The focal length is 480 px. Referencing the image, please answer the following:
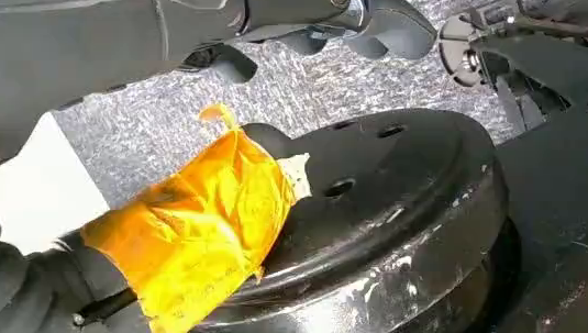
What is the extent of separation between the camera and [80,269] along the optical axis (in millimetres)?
85

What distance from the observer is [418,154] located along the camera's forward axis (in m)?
0.103

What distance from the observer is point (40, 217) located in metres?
0.612

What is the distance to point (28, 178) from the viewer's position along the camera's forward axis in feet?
2.027

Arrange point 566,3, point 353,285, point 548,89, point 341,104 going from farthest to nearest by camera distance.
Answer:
1. point 341,104
2. point 566,3
3. point 548,89
4. point 353,285

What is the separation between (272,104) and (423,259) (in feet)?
1.371

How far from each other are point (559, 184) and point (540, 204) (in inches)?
0.45

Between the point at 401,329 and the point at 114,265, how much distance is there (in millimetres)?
54

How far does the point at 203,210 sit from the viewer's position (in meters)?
0.091

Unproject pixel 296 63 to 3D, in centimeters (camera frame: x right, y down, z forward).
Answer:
(0.3, -9.9, 45.7)

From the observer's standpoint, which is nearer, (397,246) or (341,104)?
(397,246)

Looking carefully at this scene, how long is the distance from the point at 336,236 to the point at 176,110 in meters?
0.504

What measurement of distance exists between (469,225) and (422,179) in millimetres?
13

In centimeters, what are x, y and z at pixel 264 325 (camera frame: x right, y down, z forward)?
(-0.5, 3.0, 8.8)

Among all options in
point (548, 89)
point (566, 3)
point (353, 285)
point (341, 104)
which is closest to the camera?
point (353, 285)

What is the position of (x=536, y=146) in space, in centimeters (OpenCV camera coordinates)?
(8.2, -0.7, 15.5)

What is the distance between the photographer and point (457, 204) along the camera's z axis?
3.55 inches

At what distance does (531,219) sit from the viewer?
0.396ft

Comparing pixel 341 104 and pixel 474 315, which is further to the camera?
pixel 341 104

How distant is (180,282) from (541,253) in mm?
82

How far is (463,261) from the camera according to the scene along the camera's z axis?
0.296 feet

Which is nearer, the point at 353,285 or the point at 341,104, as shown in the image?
the point at 353,285

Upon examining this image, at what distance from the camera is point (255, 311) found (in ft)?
0.291
